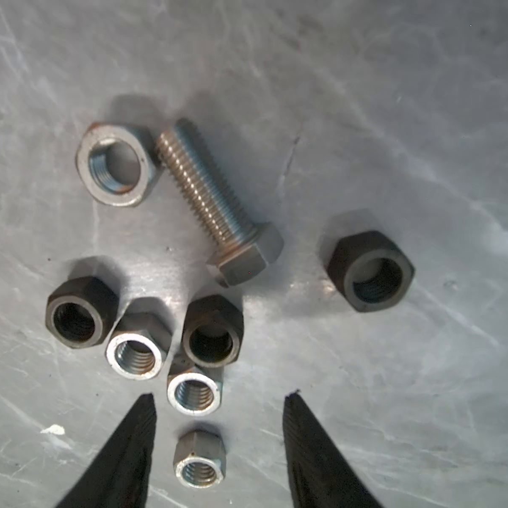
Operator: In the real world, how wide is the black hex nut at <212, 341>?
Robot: 23 mm
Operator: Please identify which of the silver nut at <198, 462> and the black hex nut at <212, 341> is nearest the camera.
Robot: the black hex nut
